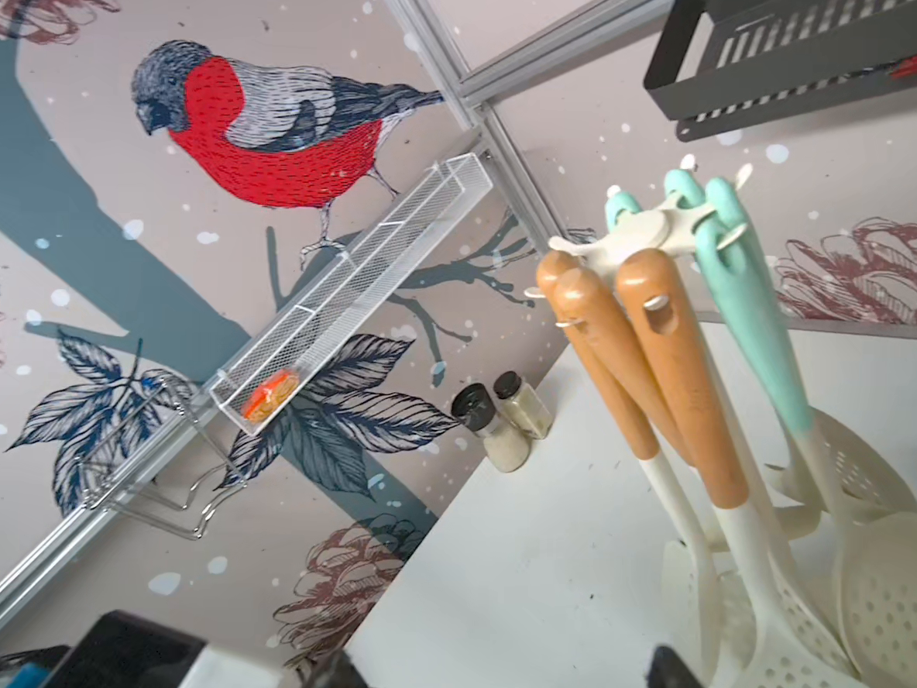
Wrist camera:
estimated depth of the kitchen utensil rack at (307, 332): 66.8 cm
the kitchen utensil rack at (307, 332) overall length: 46.2 cm
